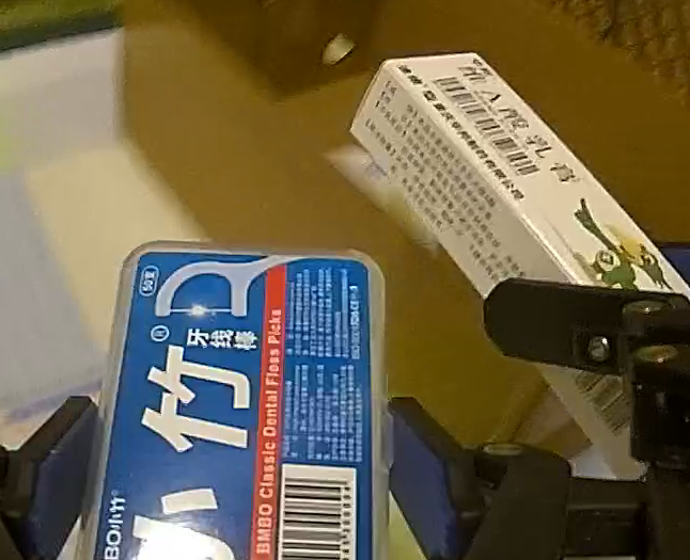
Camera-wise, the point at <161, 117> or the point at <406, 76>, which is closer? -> point at <406, 76>
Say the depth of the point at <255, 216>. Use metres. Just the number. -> 0.384
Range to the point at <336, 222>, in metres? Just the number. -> 0.326
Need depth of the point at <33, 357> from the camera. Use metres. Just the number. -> 0.375
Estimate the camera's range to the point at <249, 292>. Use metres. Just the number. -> 0.155
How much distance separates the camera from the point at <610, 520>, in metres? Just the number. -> 0.096
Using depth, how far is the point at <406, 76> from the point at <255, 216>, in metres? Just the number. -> 0.187
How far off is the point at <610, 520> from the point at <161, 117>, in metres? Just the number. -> 0.392
